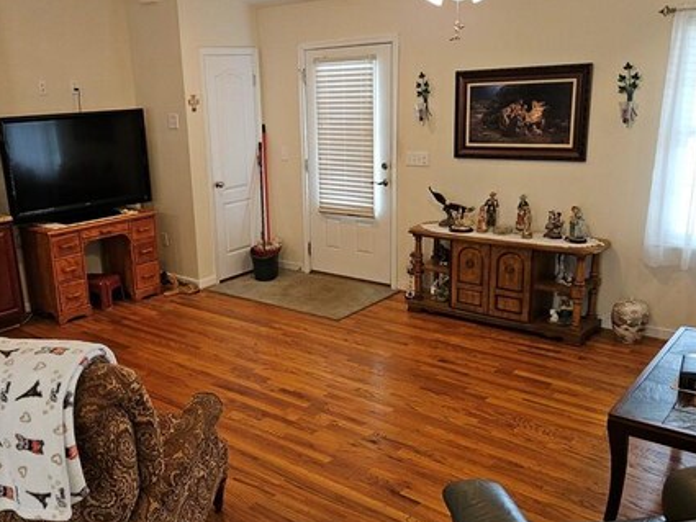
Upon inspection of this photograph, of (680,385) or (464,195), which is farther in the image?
(464,195)

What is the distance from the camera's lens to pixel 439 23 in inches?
212

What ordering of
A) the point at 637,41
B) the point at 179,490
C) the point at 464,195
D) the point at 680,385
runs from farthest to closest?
the point at 464,195 → the point at 637,41 → the point at 680,385 → the point at 179,490

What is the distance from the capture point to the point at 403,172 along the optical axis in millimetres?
5845

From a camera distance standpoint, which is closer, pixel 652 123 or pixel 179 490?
pixel 179 490

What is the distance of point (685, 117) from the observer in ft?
14.6

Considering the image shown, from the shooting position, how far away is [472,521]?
1.78 m

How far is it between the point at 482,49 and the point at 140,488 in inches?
169

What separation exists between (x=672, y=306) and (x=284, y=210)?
3.52m

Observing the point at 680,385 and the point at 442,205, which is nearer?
the point at 680,385

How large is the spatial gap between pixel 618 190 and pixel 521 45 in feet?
4.11

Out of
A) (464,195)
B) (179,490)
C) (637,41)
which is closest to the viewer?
(179,490)

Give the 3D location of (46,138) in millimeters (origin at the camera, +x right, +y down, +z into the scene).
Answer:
(-2450, -1000, 5274)

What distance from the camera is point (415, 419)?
145 inches

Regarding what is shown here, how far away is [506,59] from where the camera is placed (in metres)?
5.15

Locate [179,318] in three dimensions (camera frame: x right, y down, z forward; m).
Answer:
(-1.39, 0.47, 5.40)

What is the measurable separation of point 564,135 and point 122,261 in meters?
3.80

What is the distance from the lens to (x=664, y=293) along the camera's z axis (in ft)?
15.9

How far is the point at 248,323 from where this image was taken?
528cm

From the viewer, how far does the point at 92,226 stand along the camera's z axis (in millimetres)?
5418

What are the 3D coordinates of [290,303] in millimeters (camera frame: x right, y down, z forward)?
(-500, 368, 5743)

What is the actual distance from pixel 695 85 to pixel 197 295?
13.5 feet

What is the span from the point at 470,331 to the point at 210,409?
9.68ft
